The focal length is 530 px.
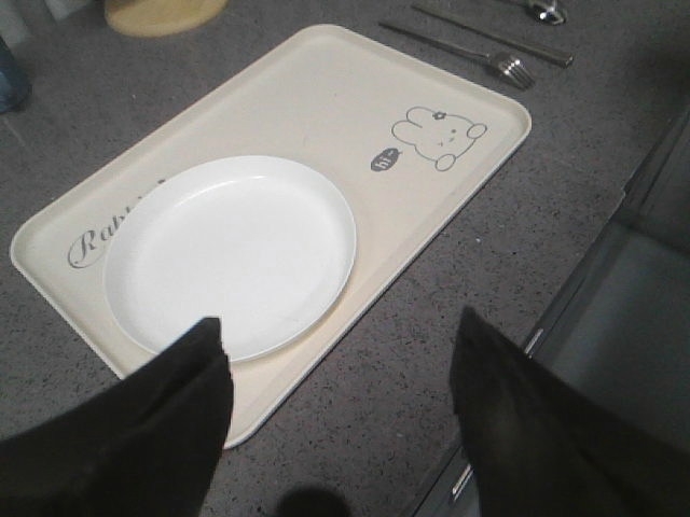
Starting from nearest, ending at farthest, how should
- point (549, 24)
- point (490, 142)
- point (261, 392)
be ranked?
point (261, 392) → point (490, 142) → point (549, 24)

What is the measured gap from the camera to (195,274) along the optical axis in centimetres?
39.4

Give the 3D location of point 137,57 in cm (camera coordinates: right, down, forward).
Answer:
(-23.1, -19.6, 59.1)

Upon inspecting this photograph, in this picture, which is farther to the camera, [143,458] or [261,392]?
[261,392]

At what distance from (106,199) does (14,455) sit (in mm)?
428

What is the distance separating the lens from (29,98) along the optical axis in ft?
1.85

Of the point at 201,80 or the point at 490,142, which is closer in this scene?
the point at 490,142

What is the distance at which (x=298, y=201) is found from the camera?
0.42 metres

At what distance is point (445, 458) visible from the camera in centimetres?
30.7

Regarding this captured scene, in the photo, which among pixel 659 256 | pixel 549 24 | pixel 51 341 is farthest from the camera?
pixel 659 256

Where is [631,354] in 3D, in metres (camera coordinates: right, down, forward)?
(0.632, 0.267, 1.181)

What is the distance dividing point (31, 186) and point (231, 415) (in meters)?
0.46

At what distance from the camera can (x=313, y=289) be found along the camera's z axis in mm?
375

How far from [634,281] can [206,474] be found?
54.96 inches

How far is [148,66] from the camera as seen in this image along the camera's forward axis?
578 mm

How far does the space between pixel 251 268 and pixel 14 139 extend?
0.31 meters

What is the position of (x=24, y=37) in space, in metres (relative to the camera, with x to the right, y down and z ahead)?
(-0.385, -0.237, 0.638)

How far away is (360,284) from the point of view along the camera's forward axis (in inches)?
14.86

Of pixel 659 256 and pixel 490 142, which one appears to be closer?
pixel 490 142

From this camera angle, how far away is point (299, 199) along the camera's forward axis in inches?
16.73

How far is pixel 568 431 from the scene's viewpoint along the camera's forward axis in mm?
73

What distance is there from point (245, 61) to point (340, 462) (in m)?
0.42

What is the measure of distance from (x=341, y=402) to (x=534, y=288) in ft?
0.50
